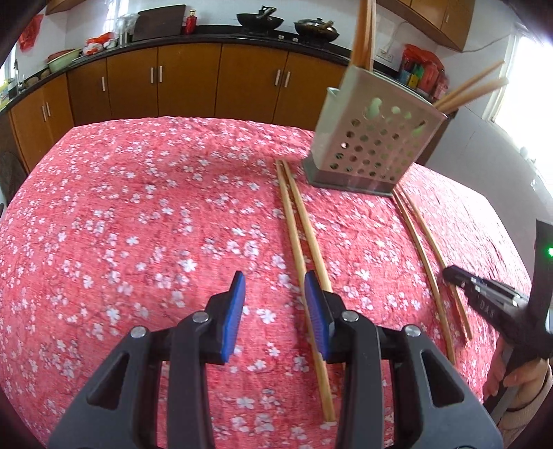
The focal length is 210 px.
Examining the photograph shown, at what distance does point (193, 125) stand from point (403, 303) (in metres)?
0.35

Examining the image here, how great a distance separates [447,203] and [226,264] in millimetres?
419

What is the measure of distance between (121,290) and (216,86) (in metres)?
1.27

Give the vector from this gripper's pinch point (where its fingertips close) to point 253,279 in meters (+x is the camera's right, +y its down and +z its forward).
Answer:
(-0.016, 0.005, 0.023)

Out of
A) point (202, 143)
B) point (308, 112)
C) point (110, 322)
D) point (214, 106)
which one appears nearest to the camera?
point (110, 322)

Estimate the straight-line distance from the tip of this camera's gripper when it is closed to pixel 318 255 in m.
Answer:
0.06

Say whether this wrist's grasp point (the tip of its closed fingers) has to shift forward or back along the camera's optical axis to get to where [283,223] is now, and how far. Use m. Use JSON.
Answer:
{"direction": "forward", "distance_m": 0.064}

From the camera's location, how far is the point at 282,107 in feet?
3.94

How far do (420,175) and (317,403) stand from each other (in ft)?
1.42

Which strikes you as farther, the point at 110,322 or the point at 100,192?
the point at 100,192

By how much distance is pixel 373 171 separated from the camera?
0.758ft

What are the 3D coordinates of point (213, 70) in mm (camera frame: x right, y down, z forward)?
(-357, -885, 941)

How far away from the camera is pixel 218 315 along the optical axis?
0.261 feet

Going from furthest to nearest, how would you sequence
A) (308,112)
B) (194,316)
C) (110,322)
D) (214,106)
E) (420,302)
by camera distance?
(308,112) > (214,106) > (420,302) > (110,322) > (194,316)

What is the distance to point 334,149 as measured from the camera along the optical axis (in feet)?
0.67

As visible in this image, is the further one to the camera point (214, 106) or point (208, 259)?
point (214, 106)

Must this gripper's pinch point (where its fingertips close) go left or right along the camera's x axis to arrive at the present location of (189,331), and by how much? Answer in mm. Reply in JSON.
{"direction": "left", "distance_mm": 32}

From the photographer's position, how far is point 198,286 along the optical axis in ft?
0.46

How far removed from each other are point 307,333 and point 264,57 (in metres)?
1.29

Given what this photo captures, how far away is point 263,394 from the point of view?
10.2cm

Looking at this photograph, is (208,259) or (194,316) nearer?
(194,316)

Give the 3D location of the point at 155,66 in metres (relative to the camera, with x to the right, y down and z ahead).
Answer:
(-0.698, -0.923, 0.815)

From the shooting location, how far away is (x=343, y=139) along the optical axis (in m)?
0.19

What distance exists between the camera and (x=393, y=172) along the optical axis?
23.2 centimetres

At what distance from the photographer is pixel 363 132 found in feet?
0.61

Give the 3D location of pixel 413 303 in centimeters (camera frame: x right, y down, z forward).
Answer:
(13.4, 7.5, 16.5)

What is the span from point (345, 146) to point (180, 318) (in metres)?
0.22
